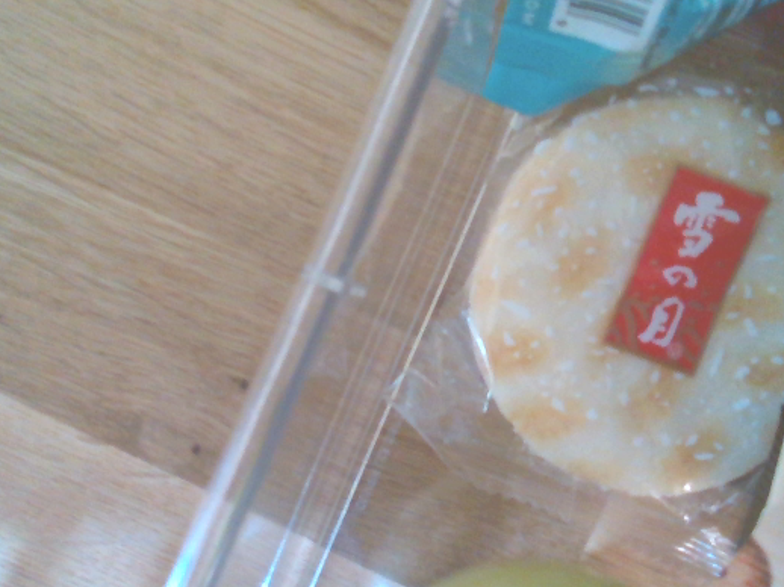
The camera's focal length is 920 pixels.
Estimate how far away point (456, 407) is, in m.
0.187
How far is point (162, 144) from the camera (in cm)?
19.2
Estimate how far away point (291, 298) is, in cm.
19.4
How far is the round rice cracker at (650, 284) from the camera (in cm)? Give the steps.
Real size ≈ 7.2 cm
Edge pixels: (576, 473), (724, 101)
Size in the image = √((724 − 576)² + (473 − 101)²) = 400 px
Distance = focal length × real size / size in the image = 920 × 7.2 / 400 = 16.6 cm
